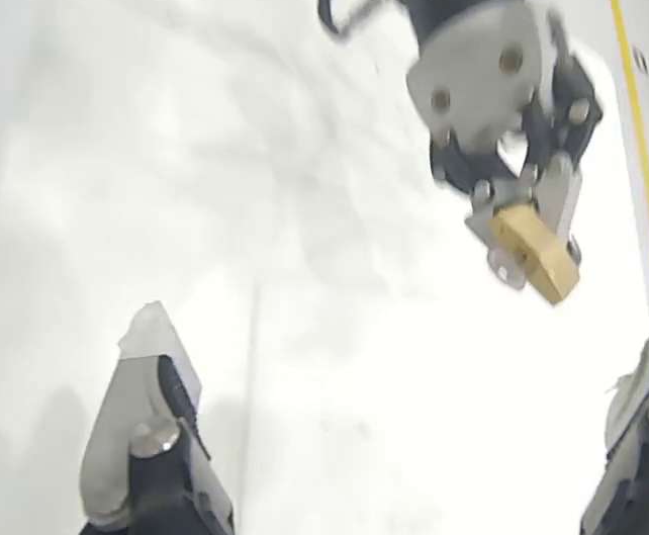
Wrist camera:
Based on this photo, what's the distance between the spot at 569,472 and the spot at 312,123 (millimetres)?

Somewhere around 357 millimetres.

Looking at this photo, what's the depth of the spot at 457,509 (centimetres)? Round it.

Somewhere near 32 centimetres.

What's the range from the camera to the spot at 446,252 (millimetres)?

Depth: 383 millimetres.

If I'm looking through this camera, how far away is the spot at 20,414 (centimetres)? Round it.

24 centimetres, roughly.

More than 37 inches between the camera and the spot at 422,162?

No

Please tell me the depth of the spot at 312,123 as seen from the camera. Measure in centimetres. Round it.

About 36 centimetres.

